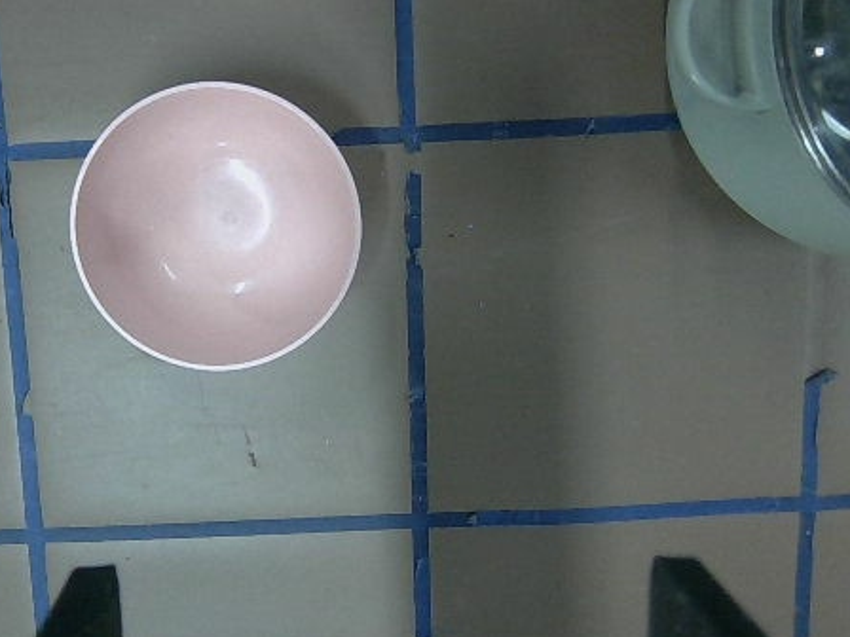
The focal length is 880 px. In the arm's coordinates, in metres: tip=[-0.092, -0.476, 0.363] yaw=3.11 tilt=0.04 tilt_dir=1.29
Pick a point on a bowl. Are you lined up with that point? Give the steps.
Bowl: at (215, 213)
Going straight down, the gripper lands at: (340, 300)
Offset right in the picture ≈ -0.071 m
Offset up in the picture ≈ 0.042 m
Picture right, in the arm's axes = (cos(yaw), sin(yaw)) = (cos(3.11), sin(3.11)) = (-1.000, 0.032)
Picture up, in the arm's axes = (-sin(yaw), cos(yaw)) = (-0.032, -1.000)
Move = offset right · picture right + offset up · picture up = -0.071 · (-1.000, 0.032) + 0.042 · (-0.032, -1.000) = (0.070, -0.044) m
New position = tip + move = (-0.092, -0.476) + (0.070, -0.044) = (-0.022, -0.520) m
Length of the move = √(0.070² + (-0.044)²) = 0.083 m
Lined up (within 0.02 m)? 0.083 ≥ 0.02, so no
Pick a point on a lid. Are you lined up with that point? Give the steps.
Lid: at (843, 27)
Going straight down, the gripper lands at: (340, 300)
Offset right in the picture ≈ 0.260 m
Offset up in the picture ≈ 0.139 m
Picture right, in the arm's axes = (cos(yaw), sin(yaw)) = (cos(3.11), sin(3.11)) = (-1.000, 0.032)
Picture up, in the arm's axes = (-sin(yaw), cos(yaw)) = (-0.032, -1.000)
Move = offset right · picture right + offset up · picture up = 0.260 · (-1.000, 0.032) + 0.139 · (-0.032, -1.000) = (-0.264, -0.131) m
New position = tip + move = (-0.092, -0.476) + (-0.264, -0.131) = (-0.356, -0.607) m
Length of the move = √((-0.264)² + (-0.131)²) = 0.295 m
Lined up (within 0.02 m)? 0.295 ≥ 0.02, so no
